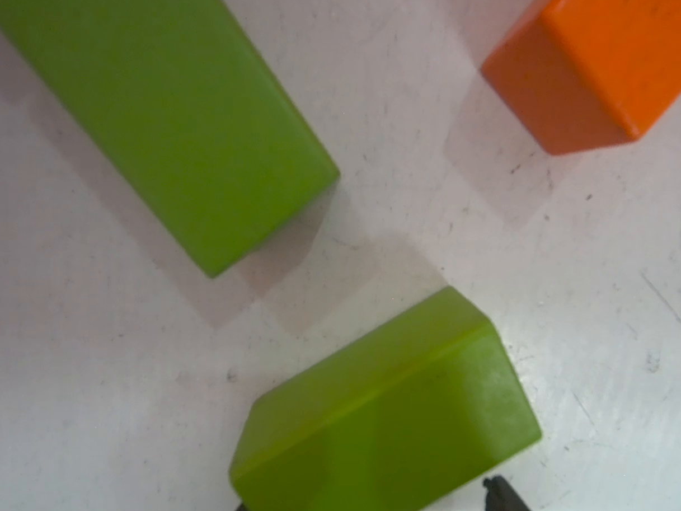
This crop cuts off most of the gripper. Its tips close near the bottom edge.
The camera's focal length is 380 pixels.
### distance left right from fingers to the green block located at 124,29?
A: left: 4.0 cm
B: right: 4.0 cm
A: left: 4.0 cm

### From the wrist camera's point of view, how high or low is the green block located at 124,29 relative to the gripper's aim?
A: up: 9.5 cm
B: down: 9.5 cm
A: up: 9.5 cm

### Along the gripper's forward direction, how far do the fingertips have left to the green block located at 124,29?
0.7 cm

